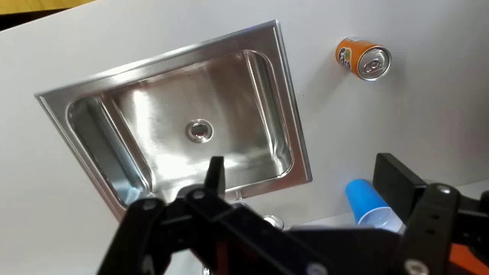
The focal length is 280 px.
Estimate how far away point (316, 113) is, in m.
0.580
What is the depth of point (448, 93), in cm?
57.0
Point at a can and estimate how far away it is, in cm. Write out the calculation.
Position in the image: (362, 55)
Opposite edges: (356, 75), (370, 41)
Span in the image = sqrt((370 - 356)^2 + (75 - 41)^2) = 37 px
Physical span: about 5.7 cm
Depth = focal length * physical span / span in the image = 280 * 5.7 / 37 = 43.1 cm
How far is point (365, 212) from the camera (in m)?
0.555
